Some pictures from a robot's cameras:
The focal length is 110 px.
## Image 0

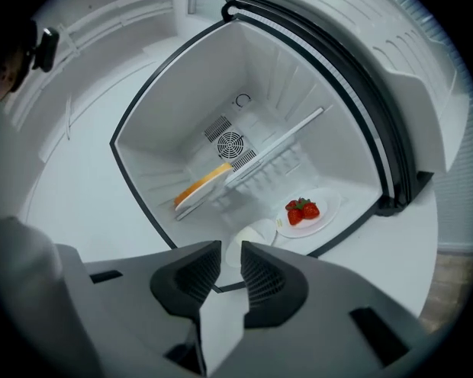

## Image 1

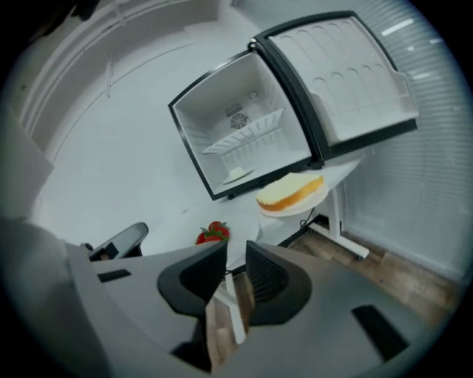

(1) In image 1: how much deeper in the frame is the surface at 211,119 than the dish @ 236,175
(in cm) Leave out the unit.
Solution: 9.6
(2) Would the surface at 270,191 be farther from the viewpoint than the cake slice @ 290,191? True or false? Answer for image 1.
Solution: true
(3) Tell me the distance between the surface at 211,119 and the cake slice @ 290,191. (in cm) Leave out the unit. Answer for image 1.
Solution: 56.9
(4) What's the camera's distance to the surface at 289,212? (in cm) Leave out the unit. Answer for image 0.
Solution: 23.0
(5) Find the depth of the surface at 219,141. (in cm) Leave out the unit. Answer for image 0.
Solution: 34.3
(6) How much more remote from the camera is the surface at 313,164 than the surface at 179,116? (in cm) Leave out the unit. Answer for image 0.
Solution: 5.3
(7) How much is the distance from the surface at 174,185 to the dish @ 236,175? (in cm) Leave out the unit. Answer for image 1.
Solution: 50.9
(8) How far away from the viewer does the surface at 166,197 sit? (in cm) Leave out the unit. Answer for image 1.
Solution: 72.2
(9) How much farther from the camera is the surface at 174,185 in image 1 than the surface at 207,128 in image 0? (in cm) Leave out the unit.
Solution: 37.5
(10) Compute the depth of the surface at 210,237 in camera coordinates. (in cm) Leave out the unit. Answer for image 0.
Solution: 28.9
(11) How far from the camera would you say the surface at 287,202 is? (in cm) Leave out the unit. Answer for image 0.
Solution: 34.4
